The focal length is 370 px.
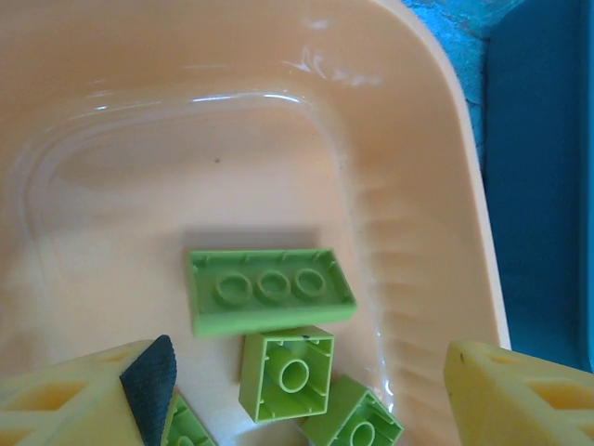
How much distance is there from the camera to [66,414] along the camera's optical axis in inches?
2.27

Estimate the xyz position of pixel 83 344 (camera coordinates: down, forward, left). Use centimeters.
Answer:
(4.2, 12.6, 7.6)

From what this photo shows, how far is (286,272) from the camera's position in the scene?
0.151 meters

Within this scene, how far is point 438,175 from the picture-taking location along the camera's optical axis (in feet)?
0.486

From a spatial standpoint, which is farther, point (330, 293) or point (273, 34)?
point (330, 293)

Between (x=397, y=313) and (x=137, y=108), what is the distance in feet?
0.484

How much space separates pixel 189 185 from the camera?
0.143 meters

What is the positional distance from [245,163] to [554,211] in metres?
0.149

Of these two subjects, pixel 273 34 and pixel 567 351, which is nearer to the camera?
pixel 273 34

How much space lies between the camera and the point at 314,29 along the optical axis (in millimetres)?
127

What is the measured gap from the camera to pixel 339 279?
15.6 cm

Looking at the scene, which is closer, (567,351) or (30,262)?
(30,262)

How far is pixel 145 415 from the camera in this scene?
79mm

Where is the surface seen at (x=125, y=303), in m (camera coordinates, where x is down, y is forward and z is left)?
(0.029, 0.133, 0.064)

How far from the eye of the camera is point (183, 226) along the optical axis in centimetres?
14.2

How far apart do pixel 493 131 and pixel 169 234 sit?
0.187m

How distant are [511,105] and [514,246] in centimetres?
7.7
